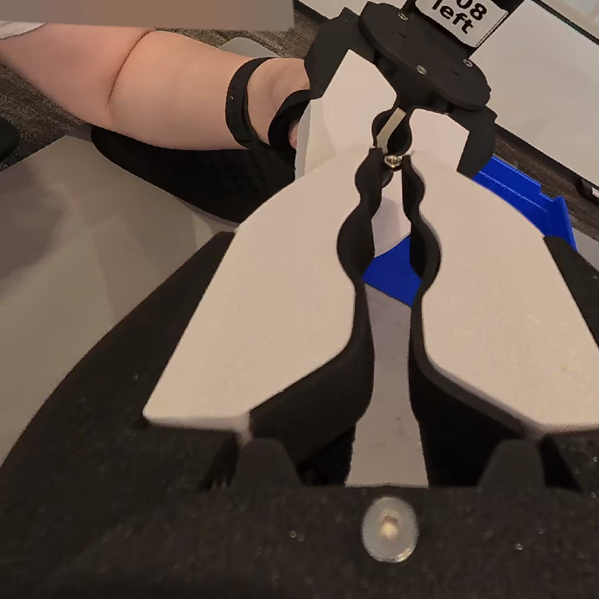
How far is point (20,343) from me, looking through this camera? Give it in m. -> Roughly 0.348 meters.
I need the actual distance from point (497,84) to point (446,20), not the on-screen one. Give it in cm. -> Roughly 283.0 centimeters.
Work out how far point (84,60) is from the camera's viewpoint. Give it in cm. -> Roughly 38.4 centimeters.
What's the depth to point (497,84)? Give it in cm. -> Roughly 254.1 centimeters.
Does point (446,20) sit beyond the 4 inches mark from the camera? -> Yes.
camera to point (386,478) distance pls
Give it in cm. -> Roughly 37.7 centimeters.
